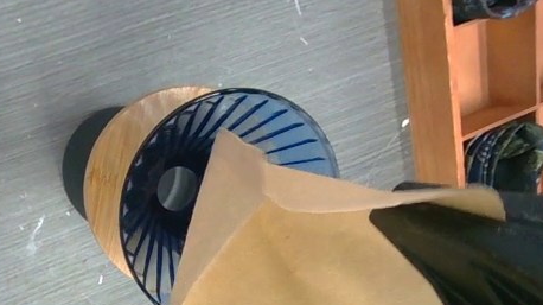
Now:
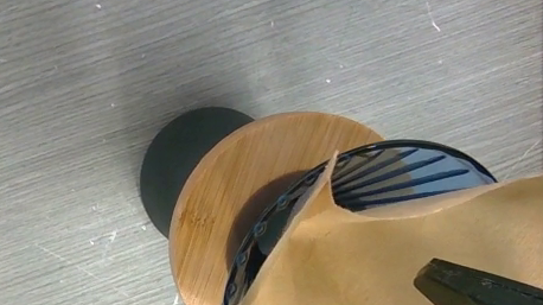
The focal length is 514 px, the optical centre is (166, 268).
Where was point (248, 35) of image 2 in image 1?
[149, 46]
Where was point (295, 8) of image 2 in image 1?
[187, 24]
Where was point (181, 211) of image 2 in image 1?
[90, 171]
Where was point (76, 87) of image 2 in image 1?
[2, 89]
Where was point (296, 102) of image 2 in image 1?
hidden
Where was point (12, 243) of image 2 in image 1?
out of view
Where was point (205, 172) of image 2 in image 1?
[107, 136]
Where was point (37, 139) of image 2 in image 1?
out of view
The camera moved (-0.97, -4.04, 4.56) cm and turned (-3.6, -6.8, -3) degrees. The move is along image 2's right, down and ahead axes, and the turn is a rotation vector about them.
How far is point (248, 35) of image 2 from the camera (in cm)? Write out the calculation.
In image 1: (149, 46)
Lens distortion: small
Corrected for the turn = (149, 46) rotated by (3.6, 6.8, 3) degrees = (223, 6)
Parallax in y = 6 - 35 = -29 px
Pixels from centre = 6 - 268 = -262 px
Depth = (focal length * move down - pixels from centre * move ahead) / parallax = (514 * (-4.04) - (-262) * 4.56) / (-29) = (-2076.56 - (-1194.72)) / (-29) = -881.84 / (-29) = 30.4 cm
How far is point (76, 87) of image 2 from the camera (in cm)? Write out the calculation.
In image 1: (2, 89)
Lens distortion: small
Corrected for the turn = (2, 89) rotated by (3.6, 6.8, 3) degrees = (74, 51)
Parallax in y = 51 - 87 = -36 px
Pixels from centre = 51 - 268 = -217 px
Depth = (focal length * move down - pixels from centre * move ahead) / parallax = (514 * (-4.04) - (-217) * 4.56) / (-36) = (-2076.56 - (-989.52)) / (-36) = -1087.04 / (-36) = 30.2 cm
